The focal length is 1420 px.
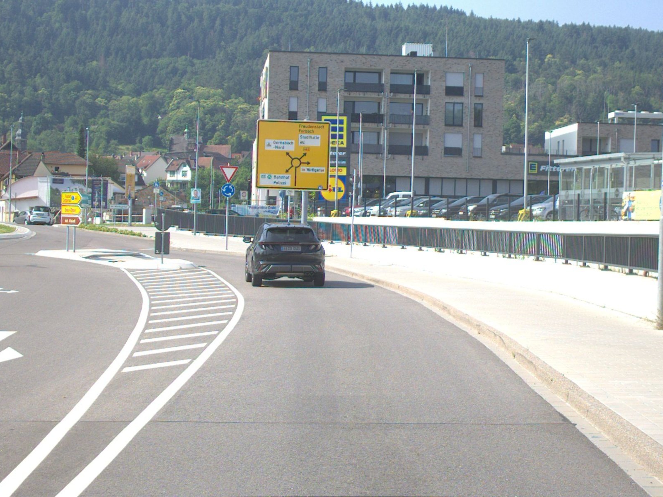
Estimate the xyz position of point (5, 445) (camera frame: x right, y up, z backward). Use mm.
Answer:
(-2230, -1335, -9726)

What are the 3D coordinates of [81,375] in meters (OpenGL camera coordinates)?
(-2.51, -1.27, -14.27)

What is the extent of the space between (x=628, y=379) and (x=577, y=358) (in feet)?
6.67

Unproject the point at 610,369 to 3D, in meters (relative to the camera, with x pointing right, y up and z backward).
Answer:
(2.82, -1.21, -14.29)

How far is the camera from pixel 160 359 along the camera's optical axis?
16.0 m

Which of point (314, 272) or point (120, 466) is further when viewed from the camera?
point (314, 272)

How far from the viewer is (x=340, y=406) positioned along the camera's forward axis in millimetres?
11991

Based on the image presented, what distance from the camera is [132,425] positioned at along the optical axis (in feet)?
35.4

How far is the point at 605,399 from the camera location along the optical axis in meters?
11.9

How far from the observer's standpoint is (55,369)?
48.7 ft

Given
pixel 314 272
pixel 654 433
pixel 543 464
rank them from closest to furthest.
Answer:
pixel 543 464, pixel 654 433, pixel 314 272

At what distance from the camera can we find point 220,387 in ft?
43.5

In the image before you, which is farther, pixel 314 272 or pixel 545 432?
pixel 314 272

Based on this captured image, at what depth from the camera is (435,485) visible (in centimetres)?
851

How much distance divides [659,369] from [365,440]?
16.9 ft

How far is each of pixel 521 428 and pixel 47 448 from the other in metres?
3.66

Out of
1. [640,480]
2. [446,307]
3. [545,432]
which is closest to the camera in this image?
[640,480]

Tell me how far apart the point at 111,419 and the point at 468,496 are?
3.78 meters

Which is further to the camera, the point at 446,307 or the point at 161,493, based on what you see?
the point at 446,307

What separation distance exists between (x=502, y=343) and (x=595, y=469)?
937 centimetres

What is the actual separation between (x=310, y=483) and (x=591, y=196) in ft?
159

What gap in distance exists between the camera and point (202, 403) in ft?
39.7

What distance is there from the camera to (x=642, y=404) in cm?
1153
